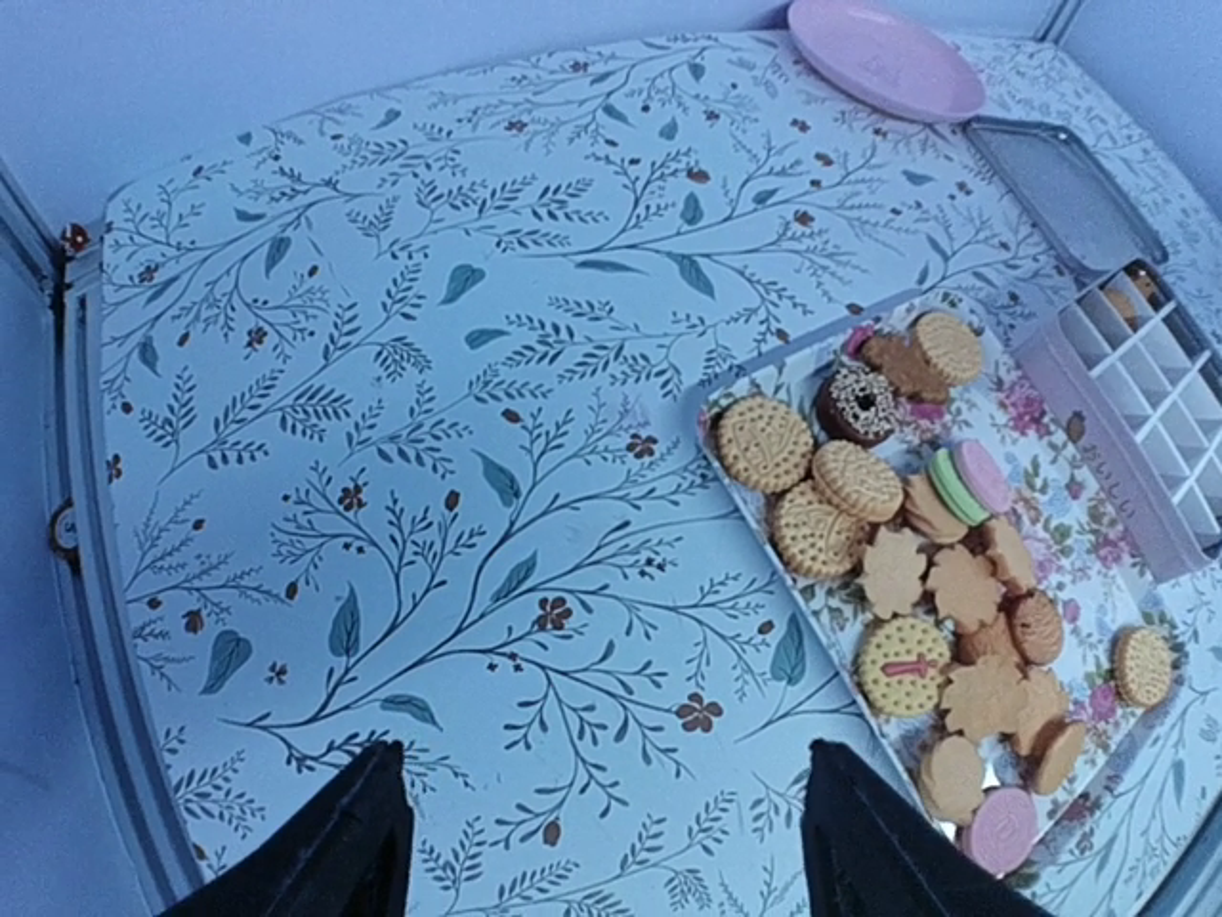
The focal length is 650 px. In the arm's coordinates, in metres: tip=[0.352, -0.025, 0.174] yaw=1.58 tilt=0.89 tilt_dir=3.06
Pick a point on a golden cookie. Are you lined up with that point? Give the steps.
Golden cookie: at (821, 539)
Going straight down, the gripper lands at: (565, 752)
Offset right in the image ≈ 0.115 m
Offset up in the image ≈ 0.090 m
Image right, in the arm's axes = (cos(yaw), sin(yaw)) = (cos(1.58), sin(1.58)) = (-0.009, 1.000)
Image up, in the arm's axes = (-sin(yaw), cos(yaw)) = (-1.000, -0.009)
Move = offset right × image right + offset up × image up = 0.115 × (-0.009, 1.000) + 0.090 × (-1.000, -0.009) = (-0.091, 0.114) m
Goal = tip + move = (0.352, -0.025) + (-0.091, 0.114) = (0.261, 0.089) m
Distance to move = √((-0.091)² + 0.114²) = 0.146 m
Lined up (within 0.02 m)? 0.146 ≥ 0.02, so no
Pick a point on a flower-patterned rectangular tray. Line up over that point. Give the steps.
Flower-patterned rectangular tray: at (1062, 514)
Going straight down, the gripper lands at: (565, 752)
Offset right in the image ≈ 0.285 m
Offset up in the image ≈ 0.105 m
Image right, in the arm's axes = (cos(yaw), sin(yaw)) = (cos(1.58), sin(1.58)) = (-0.009, 1.000)
Image up, in the arm's axes = (-sin(yaw), cos(yaw)) = (-1.000, -0.009)
Move = offset right × image right + offset up × image up = 0.285 × (-0.009, 1.000) + 0.105 × (-1.000, -0.009) = (-0.108, 0.284) m
Goal = tip + move = (0.352, -0.025) + (-0.108, 0.284) = (0.244, 0.259) m
Distance to move = √((-0.108)² + 0.284²) = 0.304 m
Already lined up (within 0.02 m)? 0.304 ≥ 0.02, so no
